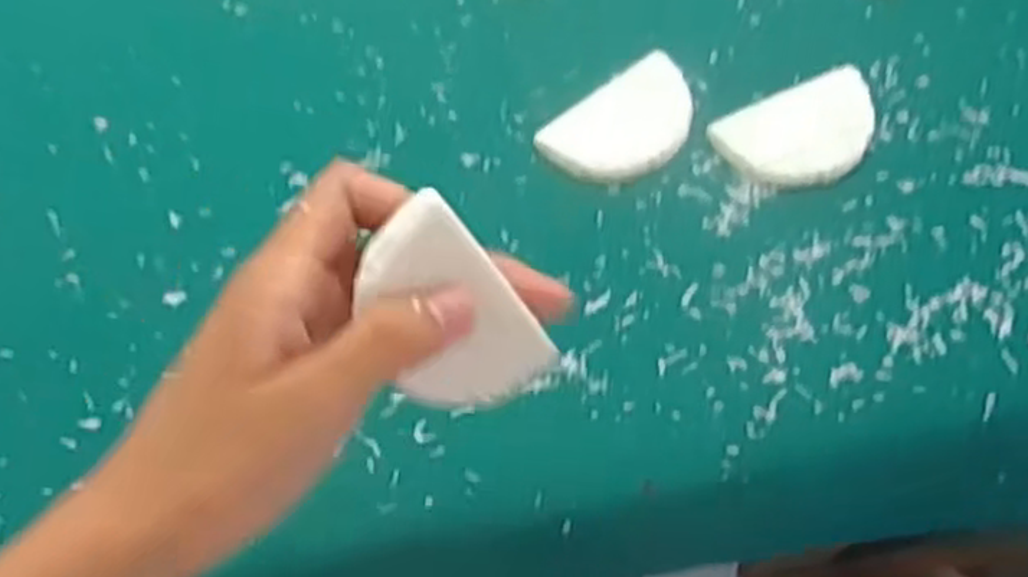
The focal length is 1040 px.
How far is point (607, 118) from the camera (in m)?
0.443
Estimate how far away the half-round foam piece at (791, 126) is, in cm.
43.9
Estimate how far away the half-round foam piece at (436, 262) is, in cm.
28.6
